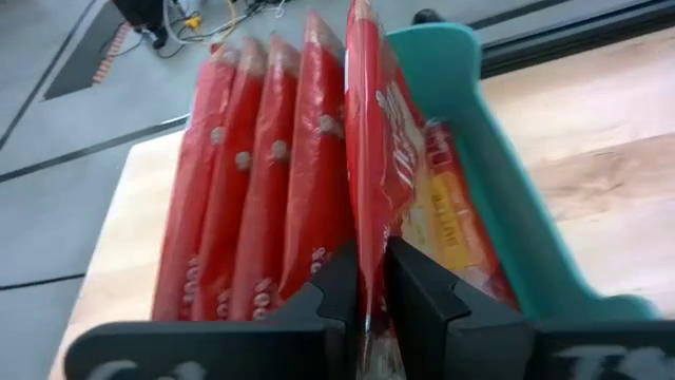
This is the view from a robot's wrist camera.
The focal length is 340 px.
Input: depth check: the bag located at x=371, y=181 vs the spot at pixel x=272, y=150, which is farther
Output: The spot at pixel x=272, y=150.
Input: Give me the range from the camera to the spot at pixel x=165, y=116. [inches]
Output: 67.8 inches.
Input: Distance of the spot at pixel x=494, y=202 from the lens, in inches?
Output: 8.0 inches.
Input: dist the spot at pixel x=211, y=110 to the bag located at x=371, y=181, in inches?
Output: 3.2 inches.
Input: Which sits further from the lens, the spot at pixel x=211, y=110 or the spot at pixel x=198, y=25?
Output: The spot at pixel x=198, y=25.
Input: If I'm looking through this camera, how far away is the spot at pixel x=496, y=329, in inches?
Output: 1.7 inches.
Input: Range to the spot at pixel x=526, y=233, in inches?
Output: 6.6 inches.
